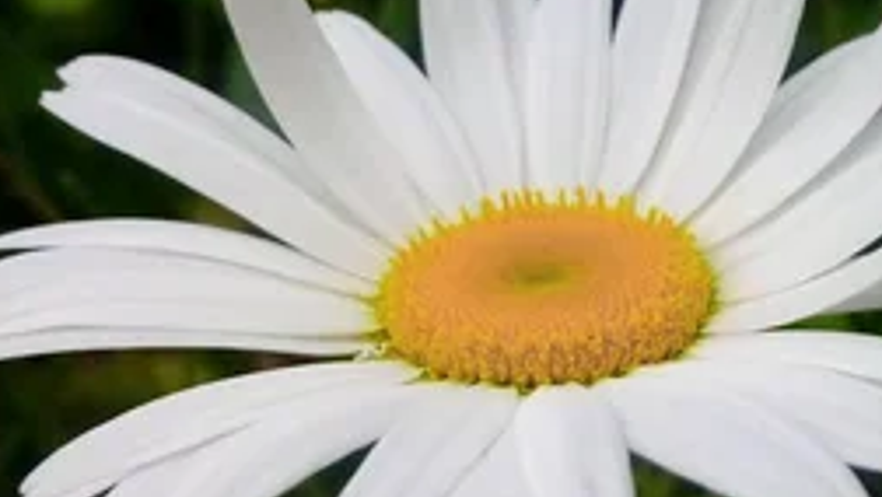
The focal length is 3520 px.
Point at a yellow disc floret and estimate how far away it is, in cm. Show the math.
Pixel: (547, 292)
Opposite edges: (376, 306), (712, 278)
Size in the image = sqrt((712 - 376)^2 + (306 - 278)^2) = 337 px
True size ≈ 2.1 cm
Distance = focal length * true size / size in the image = 3520 * 2.1 / 337 = 21.9 cm
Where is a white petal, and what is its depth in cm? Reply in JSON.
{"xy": [736, 50], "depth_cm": 23.3}
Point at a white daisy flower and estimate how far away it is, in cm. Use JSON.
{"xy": [547, 260], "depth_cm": 22.2}
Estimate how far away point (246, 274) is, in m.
0.224
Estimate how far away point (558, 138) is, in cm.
24.0
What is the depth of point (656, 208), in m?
0.234
